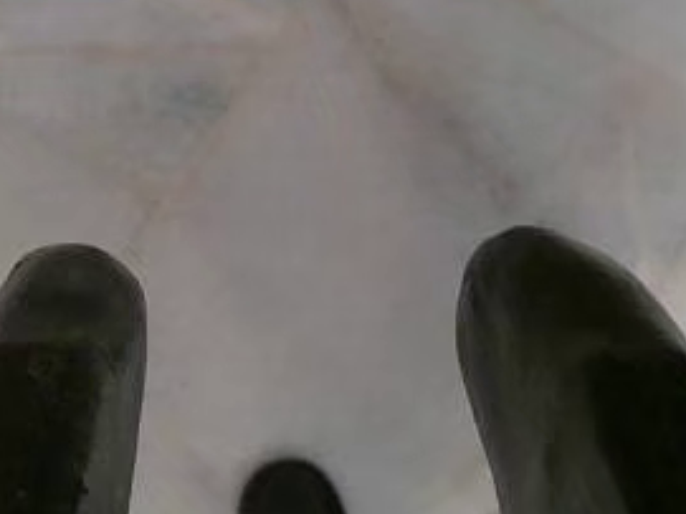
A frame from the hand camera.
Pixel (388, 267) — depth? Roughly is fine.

69 centimetres, roughly.

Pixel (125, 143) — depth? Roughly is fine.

68 centimetres, roughly.

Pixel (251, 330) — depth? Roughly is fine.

67 centimetres, roughly.

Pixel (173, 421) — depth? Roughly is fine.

66 centimetres, roughly.

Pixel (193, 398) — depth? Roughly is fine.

66 centimetres, roughly.

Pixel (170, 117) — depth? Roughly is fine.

68 centimetres, roughly.

